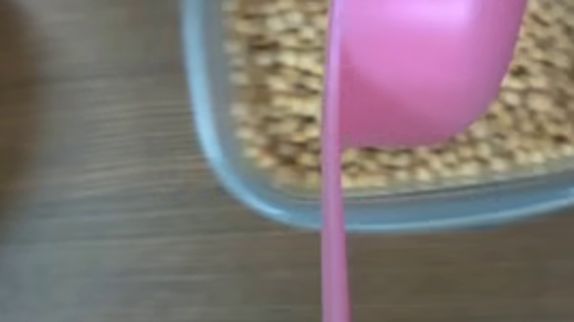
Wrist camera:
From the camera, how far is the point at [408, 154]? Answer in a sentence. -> In camera coordinates, the point at [408, 154] has a depth of 10.2 inches.
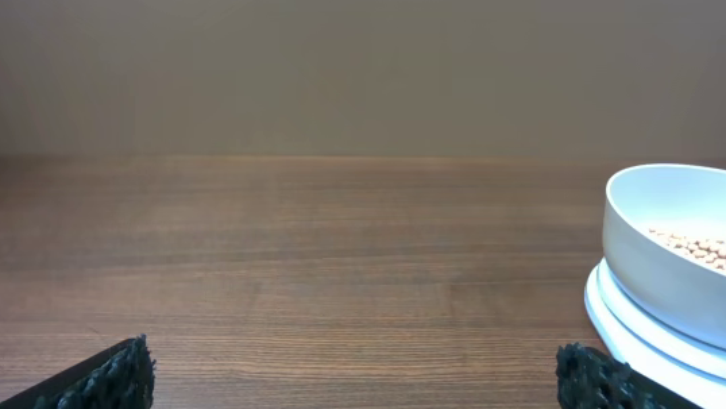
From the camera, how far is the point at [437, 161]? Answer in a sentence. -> In camera coordinates, the point at [437, 161] has a depth of 23.8 inches.
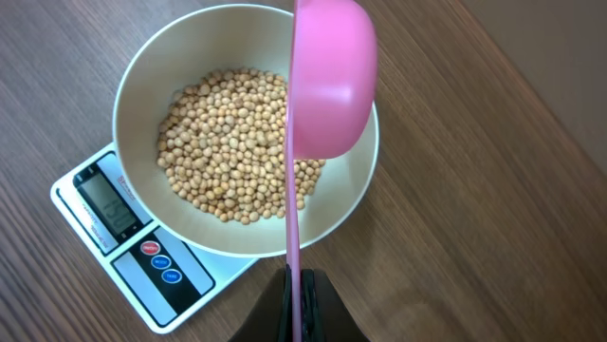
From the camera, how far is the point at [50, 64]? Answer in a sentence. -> In camera coordinates, the point at [50, 64] has a depth of 10.7 inches.
